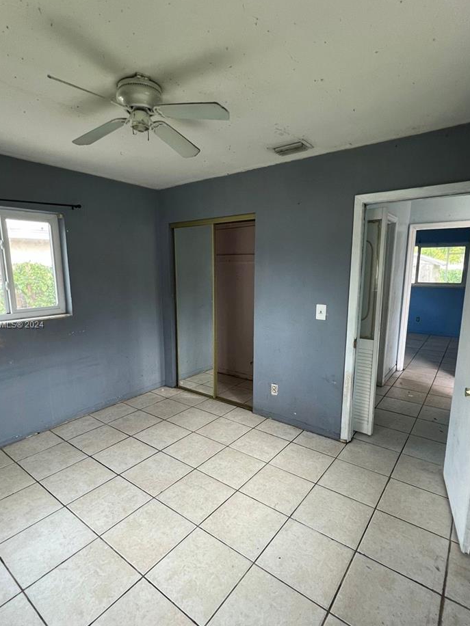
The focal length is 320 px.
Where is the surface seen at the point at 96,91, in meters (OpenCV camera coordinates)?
(-0.72, -1.14, 1.68)

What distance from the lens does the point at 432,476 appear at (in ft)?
7.88

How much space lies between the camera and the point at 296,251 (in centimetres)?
293

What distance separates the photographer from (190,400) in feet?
12.4

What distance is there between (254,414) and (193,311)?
165 cm

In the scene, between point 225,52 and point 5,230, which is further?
point 5,230

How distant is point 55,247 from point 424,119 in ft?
10.3

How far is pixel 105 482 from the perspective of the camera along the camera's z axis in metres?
2.28

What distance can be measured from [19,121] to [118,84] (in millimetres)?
902

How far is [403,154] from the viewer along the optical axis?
93.2 inches

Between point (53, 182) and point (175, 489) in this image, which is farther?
point (53, 182)

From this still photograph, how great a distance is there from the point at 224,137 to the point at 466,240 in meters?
6.59

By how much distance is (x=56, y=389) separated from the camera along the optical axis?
3.08 m

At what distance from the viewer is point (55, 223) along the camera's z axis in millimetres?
3055

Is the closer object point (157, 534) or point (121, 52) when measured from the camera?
point (121, 52)

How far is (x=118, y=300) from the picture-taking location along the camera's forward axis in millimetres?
3591

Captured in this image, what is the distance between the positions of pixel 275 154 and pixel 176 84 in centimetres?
125

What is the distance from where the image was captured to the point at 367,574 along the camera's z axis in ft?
5.28

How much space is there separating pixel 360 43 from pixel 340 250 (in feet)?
4.91

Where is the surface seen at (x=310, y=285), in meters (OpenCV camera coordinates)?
(0.66, -0.24, 2.88)

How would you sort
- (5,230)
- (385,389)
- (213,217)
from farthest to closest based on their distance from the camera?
(385,389) → (213,217) → (5,230)

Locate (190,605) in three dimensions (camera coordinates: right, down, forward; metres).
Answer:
(-0.21, 1.38, 1.44)

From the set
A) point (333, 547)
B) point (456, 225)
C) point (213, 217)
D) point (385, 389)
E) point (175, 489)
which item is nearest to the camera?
point (333, 547)
